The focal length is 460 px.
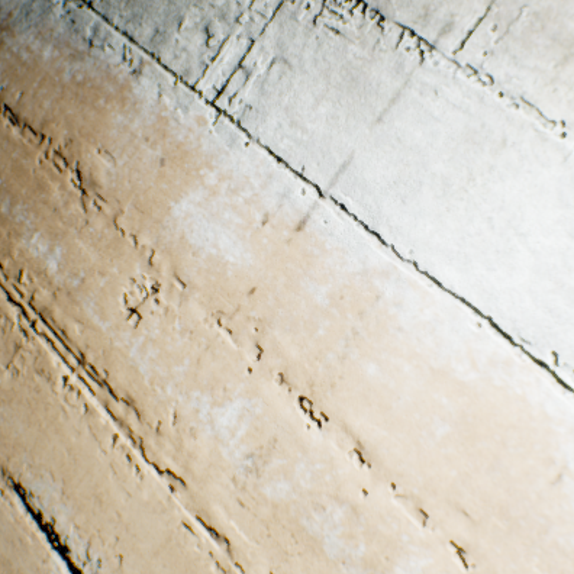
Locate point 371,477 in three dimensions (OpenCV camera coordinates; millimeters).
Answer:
(159, 344, 851)

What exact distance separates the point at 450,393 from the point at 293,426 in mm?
306

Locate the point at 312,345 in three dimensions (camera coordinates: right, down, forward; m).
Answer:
(0.05, 0.11, 0.90)

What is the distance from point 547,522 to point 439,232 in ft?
1.68

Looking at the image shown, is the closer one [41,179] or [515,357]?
[515,357]

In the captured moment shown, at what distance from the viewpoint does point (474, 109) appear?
79 cm

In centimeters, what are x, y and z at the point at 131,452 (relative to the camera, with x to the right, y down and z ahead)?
(-32, 35, 106)

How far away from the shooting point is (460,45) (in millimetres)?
804

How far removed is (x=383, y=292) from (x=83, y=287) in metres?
0.70

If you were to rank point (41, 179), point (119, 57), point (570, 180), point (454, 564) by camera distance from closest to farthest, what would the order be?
point (570, 180) → point (454, 564) → point (119, 57) → point (41, 179)

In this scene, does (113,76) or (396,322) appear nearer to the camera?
(396,322)

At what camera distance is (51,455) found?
1.15 m

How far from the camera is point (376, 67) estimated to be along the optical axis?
0.87 meters

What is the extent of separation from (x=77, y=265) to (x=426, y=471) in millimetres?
879

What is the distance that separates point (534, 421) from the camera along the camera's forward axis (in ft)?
2.44

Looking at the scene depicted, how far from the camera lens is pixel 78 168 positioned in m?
1.15

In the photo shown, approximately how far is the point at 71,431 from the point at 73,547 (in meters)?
0.24

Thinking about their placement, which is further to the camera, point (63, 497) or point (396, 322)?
point (63, 497)

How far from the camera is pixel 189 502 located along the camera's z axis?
100cm

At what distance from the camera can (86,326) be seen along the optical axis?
1.12 m

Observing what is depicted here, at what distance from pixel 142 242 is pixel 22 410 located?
0.50 metres

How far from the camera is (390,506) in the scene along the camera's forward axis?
0.84 m

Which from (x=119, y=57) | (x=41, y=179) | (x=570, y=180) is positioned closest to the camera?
(x=570, y=180)
